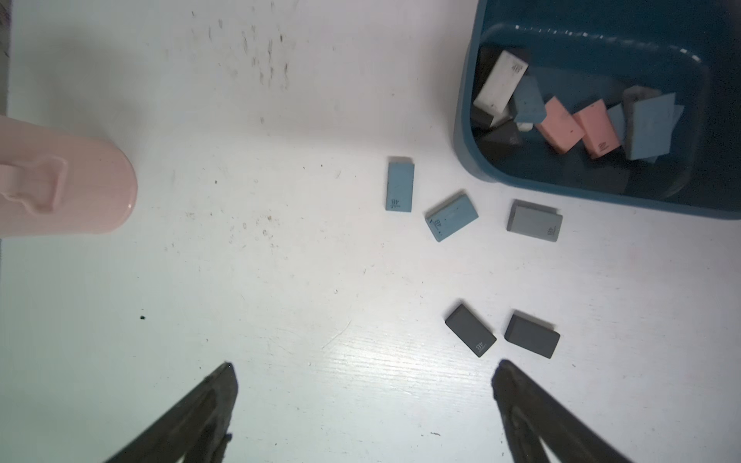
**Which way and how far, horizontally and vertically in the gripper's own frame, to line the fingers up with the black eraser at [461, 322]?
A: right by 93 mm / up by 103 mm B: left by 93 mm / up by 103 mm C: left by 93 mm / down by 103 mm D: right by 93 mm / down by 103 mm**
D

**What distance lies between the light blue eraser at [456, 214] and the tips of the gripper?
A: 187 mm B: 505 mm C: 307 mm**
A

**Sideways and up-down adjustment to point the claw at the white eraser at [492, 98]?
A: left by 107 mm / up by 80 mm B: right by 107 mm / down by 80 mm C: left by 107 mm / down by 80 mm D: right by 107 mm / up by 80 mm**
D

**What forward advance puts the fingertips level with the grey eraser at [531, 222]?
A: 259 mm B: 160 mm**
B

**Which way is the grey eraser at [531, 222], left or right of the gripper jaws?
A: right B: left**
A

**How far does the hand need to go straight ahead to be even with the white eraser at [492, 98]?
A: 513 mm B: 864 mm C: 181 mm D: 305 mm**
C

